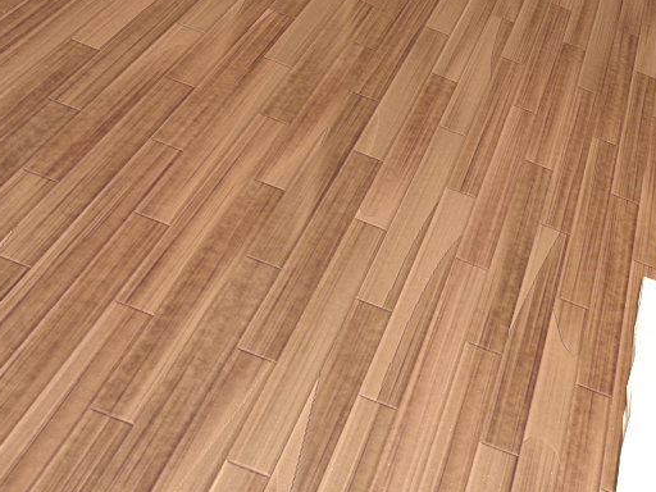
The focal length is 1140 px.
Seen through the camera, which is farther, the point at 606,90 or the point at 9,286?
the point at 606,90

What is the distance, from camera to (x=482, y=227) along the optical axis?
2820mm

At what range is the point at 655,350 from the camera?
8.45 feet

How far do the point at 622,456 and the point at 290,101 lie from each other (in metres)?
1.33

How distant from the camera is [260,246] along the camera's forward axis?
2.54 m

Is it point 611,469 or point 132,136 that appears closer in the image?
point 611,469

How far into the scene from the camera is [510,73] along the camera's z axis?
3.54 meters

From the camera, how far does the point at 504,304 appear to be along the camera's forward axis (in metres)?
2.59

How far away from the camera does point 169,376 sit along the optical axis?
7.07 ft

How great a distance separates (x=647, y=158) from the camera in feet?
10.9

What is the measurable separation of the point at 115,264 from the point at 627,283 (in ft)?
4.09

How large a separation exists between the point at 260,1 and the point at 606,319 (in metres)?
1.49

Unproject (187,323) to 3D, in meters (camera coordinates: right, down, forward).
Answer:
(-0.28, 0.15, 2.28)

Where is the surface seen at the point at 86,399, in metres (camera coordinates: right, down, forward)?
(-0.43, 0.27, 2.06)

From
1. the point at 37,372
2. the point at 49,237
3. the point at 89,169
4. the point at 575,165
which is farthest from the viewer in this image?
the point at 575,165

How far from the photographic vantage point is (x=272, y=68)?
3177 millimetres

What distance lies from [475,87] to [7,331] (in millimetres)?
1738

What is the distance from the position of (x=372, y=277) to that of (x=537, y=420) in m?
0.51

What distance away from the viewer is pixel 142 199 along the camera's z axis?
2569 mm

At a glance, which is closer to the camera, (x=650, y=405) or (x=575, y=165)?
(x=650, y=405)

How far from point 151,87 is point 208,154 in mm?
291

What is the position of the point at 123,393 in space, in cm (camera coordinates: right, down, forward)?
(-37, 27, 209)

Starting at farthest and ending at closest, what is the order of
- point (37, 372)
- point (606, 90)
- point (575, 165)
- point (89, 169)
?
1. point (606, 90)
2. point (575, 165)
3. point (89, 169)
4. point (37, 372)
